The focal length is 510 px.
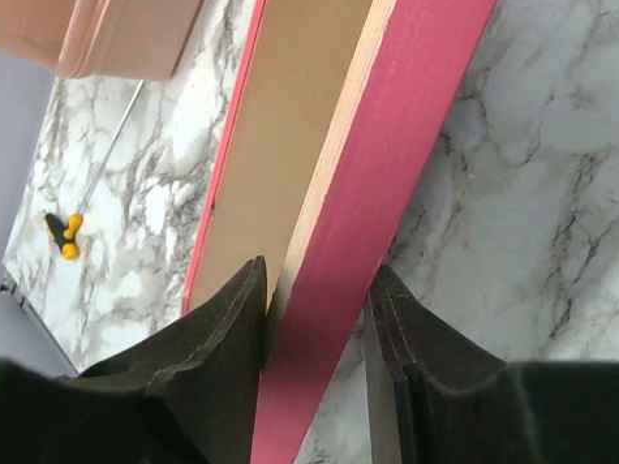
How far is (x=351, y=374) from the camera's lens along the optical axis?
436mm

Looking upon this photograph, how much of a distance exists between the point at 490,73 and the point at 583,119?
71 millimetres

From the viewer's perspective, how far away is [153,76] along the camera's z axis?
0.518 metres

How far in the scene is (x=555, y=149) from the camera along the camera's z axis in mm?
330

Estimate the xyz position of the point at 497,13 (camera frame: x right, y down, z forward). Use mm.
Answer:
(133, -155, 346)

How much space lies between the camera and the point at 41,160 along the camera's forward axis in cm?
70.8

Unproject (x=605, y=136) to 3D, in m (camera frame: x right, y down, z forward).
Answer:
(0.190, -0.061, 0.312)

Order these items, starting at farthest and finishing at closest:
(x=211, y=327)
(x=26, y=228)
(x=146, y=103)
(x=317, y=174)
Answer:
(x=26, y=228)
(x=146, y=103)
(x=317, y=174)
(x=211, y=327)

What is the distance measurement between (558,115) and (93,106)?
1.744 ft

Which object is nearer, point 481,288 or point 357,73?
point 357,73

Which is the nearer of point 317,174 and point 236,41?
point 317,174

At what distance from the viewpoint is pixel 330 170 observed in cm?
11.2

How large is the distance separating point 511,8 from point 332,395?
1.114 feet

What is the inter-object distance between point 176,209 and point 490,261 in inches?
13.21

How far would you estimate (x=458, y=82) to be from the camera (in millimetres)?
102

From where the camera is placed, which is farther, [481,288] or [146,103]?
[146,103]

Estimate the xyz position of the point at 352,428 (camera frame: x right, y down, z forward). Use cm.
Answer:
(3.7, 16.7, 44.0)

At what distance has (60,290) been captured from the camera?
0.694m

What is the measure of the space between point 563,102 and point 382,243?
0.269 m

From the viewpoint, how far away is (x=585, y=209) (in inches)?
12.67

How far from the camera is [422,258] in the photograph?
1.284ft

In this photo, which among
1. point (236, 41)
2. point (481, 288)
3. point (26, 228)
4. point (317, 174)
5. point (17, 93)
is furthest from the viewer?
point (26, 228)

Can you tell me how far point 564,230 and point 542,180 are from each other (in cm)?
3.6
